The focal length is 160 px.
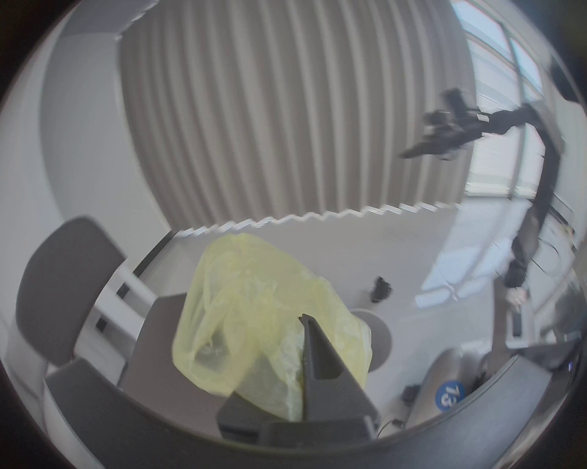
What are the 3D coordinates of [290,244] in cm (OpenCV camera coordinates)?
(-2.8, 7.6, 124.3)

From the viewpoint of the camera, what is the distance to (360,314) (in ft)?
1.580

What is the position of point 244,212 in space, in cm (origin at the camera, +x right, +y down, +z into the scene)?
(-51.6, -22.6, 158.2)

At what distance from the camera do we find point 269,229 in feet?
4.868

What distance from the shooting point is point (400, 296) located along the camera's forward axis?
705 millimetres

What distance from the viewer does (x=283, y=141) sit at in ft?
3.791

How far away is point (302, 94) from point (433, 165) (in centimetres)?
126.5

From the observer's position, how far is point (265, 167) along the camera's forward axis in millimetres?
1250

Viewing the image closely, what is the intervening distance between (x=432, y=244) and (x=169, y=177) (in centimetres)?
246.1

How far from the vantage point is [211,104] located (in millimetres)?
980

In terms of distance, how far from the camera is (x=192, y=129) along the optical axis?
1.085 metres

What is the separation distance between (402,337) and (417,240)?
747 millimetres

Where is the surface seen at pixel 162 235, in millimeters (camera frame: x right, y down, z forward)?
(-1617, 10, 1587)

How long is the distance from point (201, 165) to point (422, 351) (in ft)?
6.516

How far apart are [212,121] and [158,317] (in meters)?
1.426

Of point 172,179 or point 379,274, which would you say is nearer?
point 379,274

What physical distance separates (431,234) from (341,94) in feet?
4.134

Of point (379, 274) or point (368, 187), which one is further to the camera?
point (368, 187)

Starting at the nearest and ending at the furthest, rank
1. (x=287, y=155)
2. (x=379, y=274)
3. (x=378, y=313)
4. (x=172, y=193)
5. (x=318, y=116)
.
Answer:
(x=378, y=313) → (x=379, y=274) → (x=318, y=116) → (x=287, y=155) → (x=172, y=193)

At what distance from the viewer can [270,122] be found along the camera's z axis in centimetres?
109.2

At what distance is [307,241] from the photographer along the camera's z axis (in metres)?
1.240

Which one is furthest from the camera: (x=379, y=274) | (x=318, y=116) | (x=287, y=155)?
(x=287, y=155)
